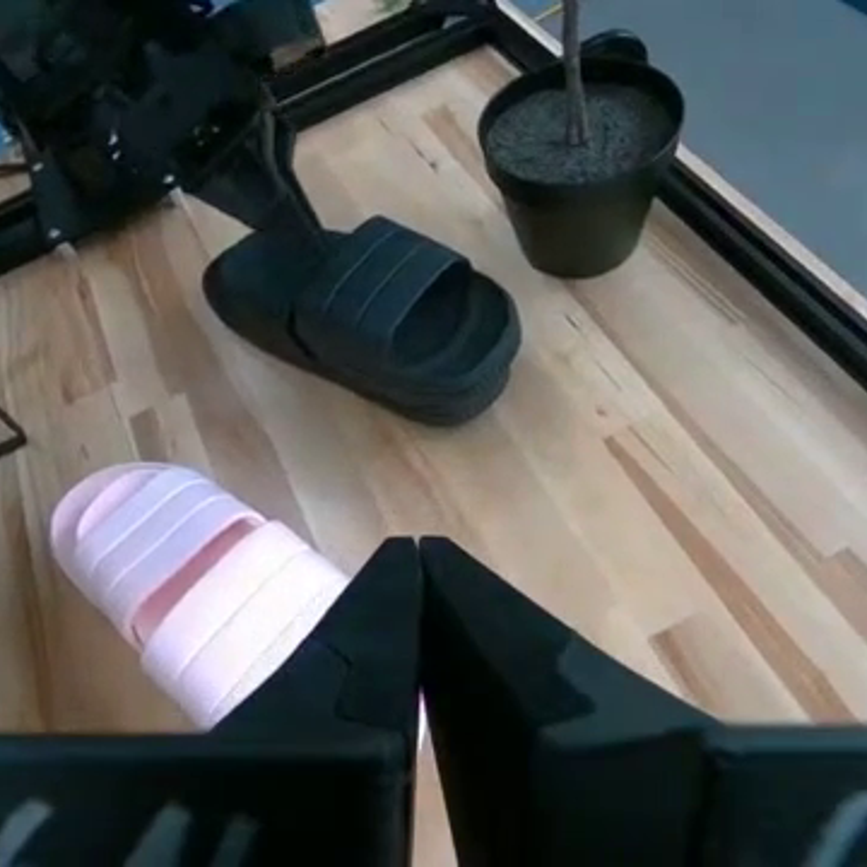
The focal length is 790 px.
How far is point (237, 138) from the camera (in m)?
0.413
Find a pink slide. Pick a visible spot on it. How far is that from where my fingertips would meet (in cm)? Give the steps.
Where the fingertips would meet: at (427, 570), depth ~ 10.9 cm
Pink slide: at (215, 588), depth ~ 36.7 cm
Ahead = object depth - fingertip depth = 36.7 - 10.9 = 25.8 cm
Right of the fingertips ~ -7.4 cm
Down from the fingertips ~ 5.3 cm
Straight-line distance = sqrt(ahead**2 + right**2 + down**2) = sqrt(25.8**2 + (-7.4)**2 + 5.3**2) = 27.4 cm
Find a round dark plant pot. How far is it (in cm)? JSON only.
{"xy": [579, 217], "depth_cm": 48.7}
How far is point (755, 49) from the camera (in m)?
2.043
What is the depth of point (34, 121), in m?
0.584
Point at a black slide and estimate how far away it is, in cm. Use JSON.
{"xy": [386, 316], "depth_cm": 44.9}
